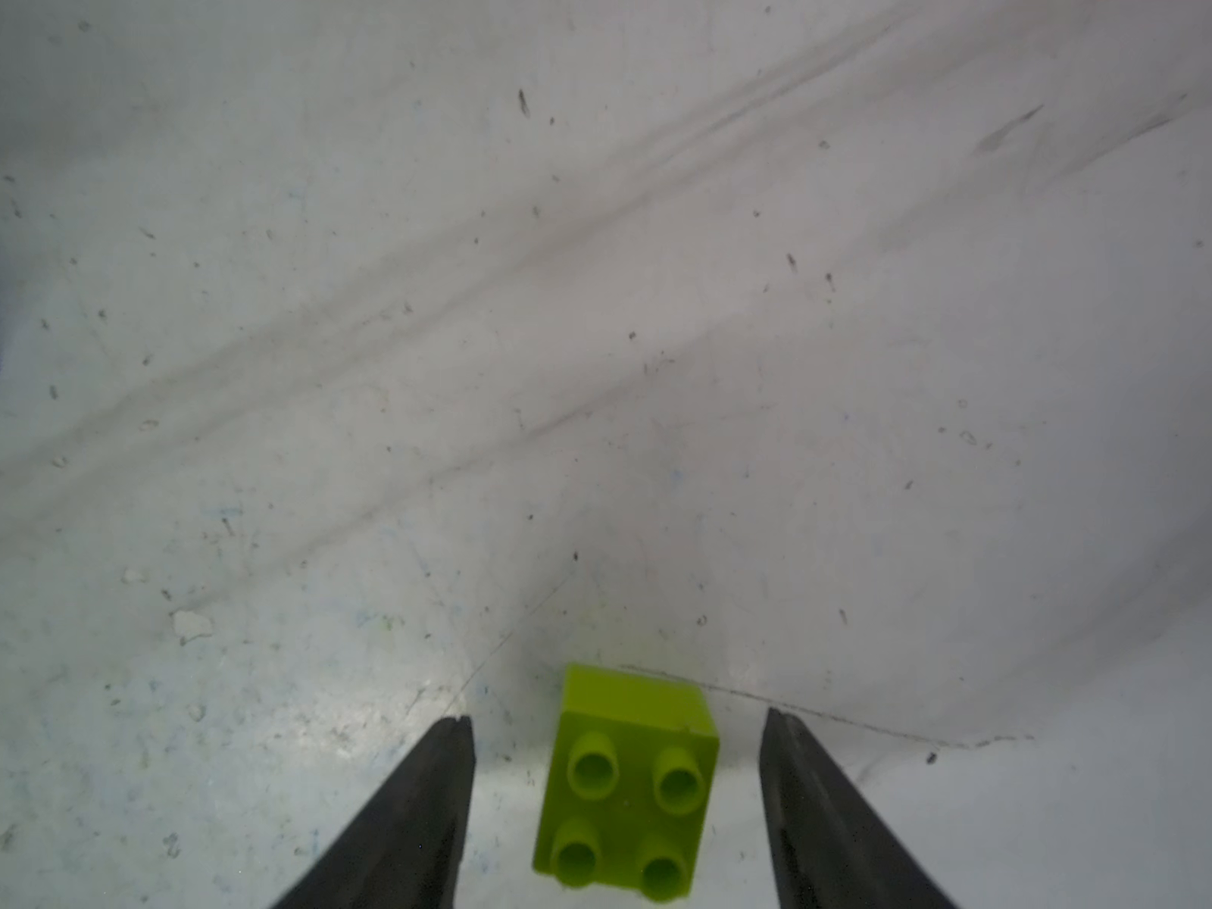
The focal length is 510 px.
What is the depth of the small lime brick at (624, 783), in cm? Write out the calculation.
Physical size ~ 3.1 cm
Edges: (549, 770), (709, 799)
Size in the image = sqrt((709 - 549)**2 + (799 - 770)**2) = 163 px
Depth = focal length * physical size / size in the image = 510 * 3.1 / 163 = 9.7 cm
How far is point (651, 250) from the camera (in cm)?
11.2
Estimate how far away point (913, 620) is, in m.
0.12
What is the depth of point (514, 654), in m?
0.12
